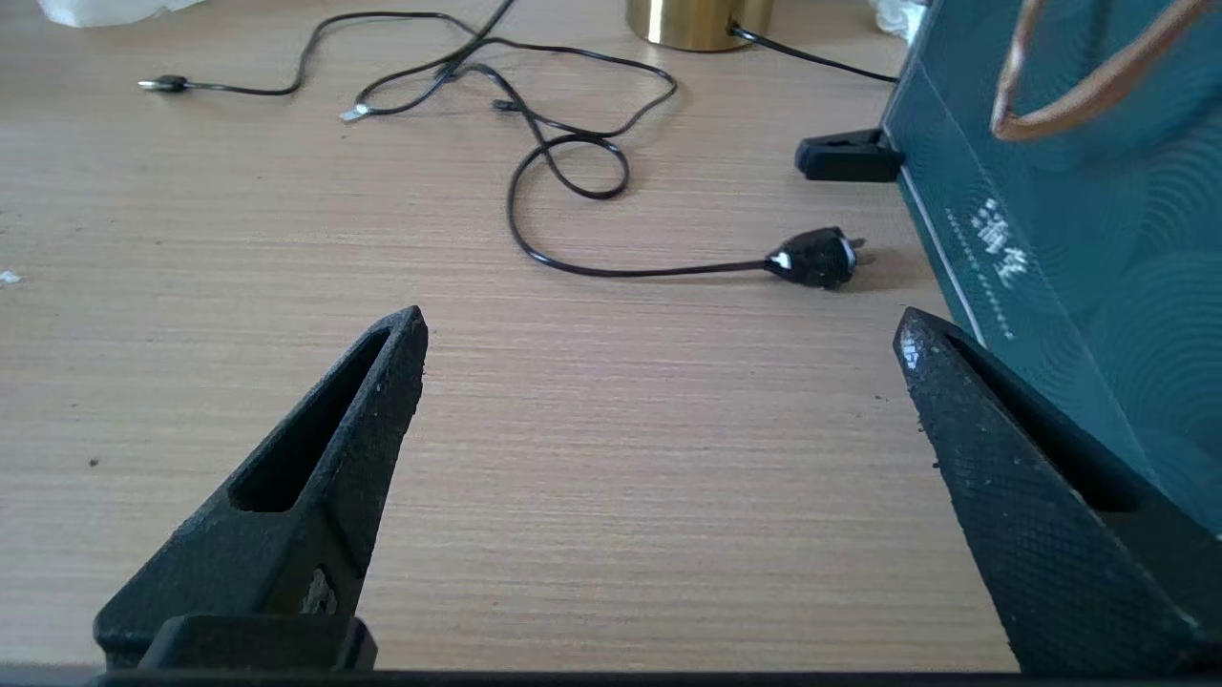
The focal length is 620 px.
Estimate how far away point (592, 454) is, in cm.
28.0
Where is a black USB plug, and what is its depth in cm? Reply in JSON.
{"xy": [812, 260], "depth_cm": 33.6}
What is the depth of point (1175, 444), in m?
0.20
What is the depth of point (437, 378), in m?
0.30
